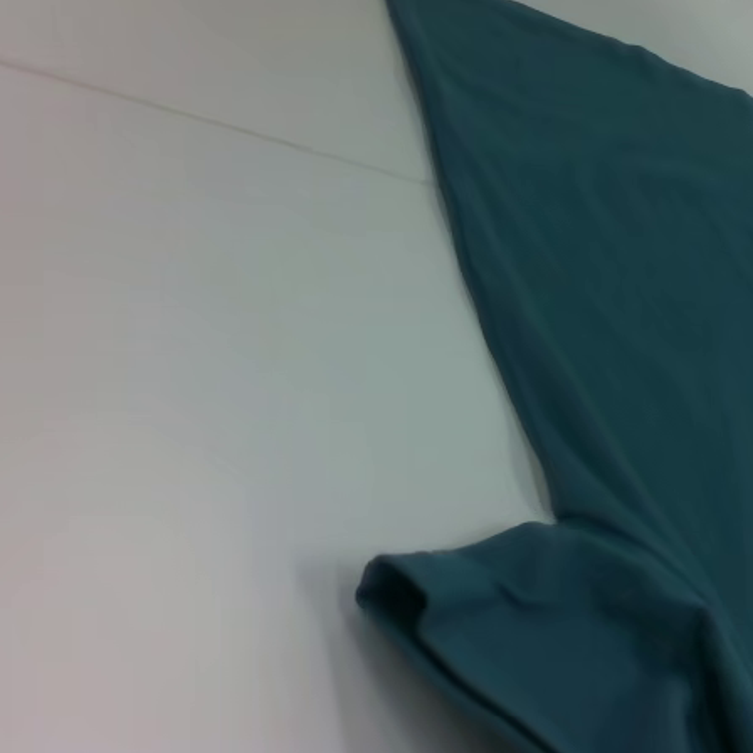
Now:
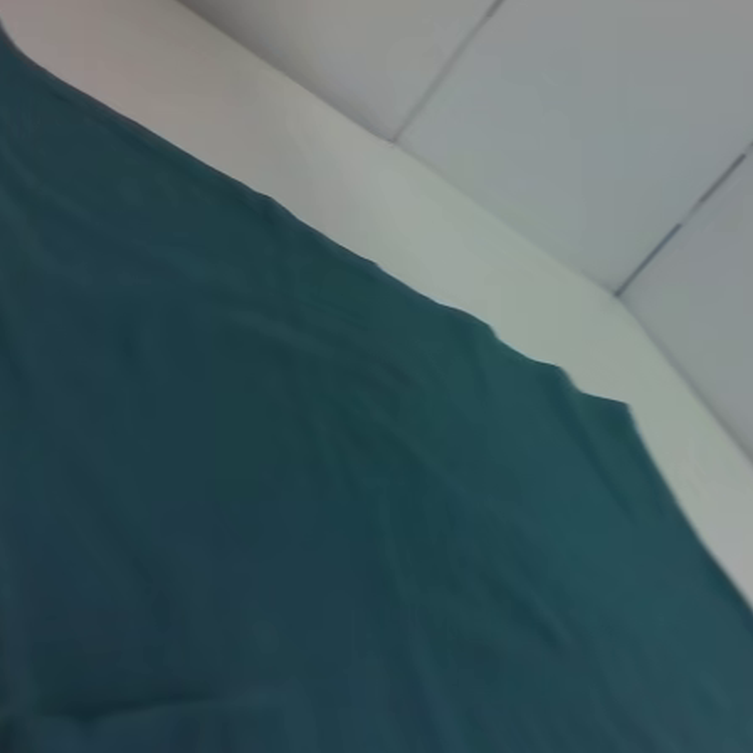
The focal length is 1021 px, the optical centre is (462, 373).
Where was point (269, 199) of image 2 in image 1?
[640, 48]
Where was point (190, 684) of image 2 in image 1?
[712, 451]
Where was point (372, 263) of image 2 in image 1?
[739, 91]
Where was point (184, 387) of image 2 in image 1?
[629, 227]
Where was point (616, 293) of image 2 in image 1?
out of view
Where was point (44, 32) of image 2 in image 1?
out of view
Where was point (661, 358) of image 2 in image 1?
out of view
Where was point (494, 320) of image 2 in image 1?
out of view
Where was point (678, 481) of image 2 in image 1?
out of view
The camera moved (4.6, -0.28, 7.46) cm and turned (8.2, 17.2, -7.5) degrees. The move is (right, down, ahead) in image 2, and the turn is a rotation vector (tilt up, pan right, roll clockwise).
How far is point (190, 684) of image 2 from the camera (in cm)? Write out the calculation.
In image 1: (712, 451)
Lens distortion: small
With the camera's turn undone = (712, 451) rotated by (-8.2, -17.2, 7.5) degrees = (381, 609)
Disparity in x = 381 - 190 = 191 px
Pixels from centre = 381 - 462 = -81 px
Depth = (focal length * move right - pixels from centre * move ahead) / disparity = (1021 * 4.6 - (-81) * 7.46) / 191 = (4696.6 - (-604.26)) / 191 = 5300.86 / 191 = 27.8 cm
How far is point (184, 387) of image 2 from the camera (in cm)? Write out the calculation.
In image 1: (629, 227)
Lens distortion: small
With the camera's turn undone = (629, 227) rotated by (-8.2, -17.2, 7.5) degrees = (328, 378)
Disparity in x = 328 - 184 = 144 px
Pixels from centre = 328 - 462 = -134 px
Depth = (focal length * move right - pixels from centre * move ahead) / disparity = (1021 * 4.6 - (-134) * 7.46) / 144 = (4696.6 - (-999.64)) / 144 = 5696.24 / 144 = 39.6 cm
